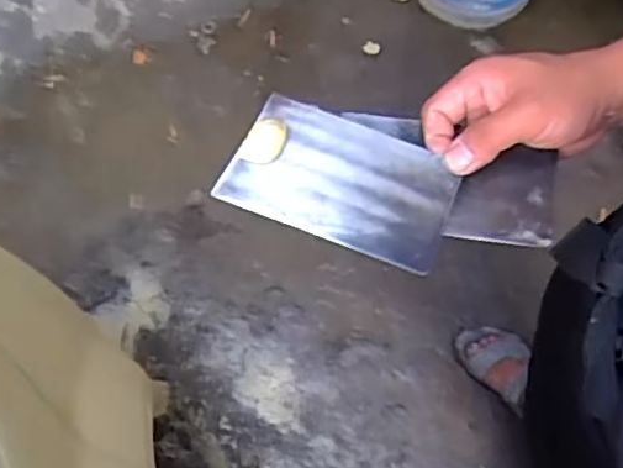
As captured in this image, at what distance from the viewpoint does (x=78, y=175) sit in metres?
1.606

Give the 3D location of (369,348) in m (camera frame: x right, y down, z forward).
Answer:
(0.112, 0.221, 1.398)

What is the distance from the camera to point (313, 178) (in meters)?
0.448

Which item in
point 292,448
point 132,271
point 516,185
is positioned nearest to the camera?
point 516,185

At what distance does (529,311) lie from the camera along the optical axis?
1.357 meters

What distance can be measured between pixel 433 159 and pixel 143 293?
1.130 m

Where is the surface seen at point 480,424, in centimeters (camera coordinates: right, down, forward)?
(31.5, 35.4, 135.0)

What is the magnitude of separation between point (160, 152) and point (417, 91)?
0.595 metres

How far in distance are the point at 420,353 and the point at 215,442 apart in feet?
1.365

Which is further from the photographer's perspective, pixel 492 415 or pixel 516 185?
pixel 492 415

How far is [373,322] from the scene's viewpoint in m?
1.419

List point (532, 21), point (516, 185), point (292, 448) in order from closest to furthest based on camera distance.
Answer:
point (516, 185)
point (292, 448)
point (532, 21)

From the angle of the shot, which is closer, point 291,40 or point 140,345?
point 140,345

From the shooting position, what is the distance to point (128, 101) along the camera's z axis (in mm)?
1647

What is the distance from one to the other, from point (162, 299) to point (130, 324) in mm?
79

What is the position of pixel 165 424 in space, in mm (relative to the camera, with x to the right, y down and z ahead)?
(-274, 358, 1373)

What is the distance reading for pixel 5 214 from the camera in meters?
1.532

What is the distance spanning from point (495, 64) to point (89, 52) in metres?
1.459

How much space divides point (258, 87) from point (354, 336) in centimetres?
59.2

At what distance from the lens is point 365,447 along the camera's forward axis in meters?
1.335

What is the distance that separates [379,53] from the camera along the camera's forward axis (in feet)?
5.500

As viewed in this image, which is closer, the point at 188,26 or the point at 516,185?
the point at 516,185

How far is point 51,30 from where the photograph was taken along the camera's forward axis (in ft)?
5.786
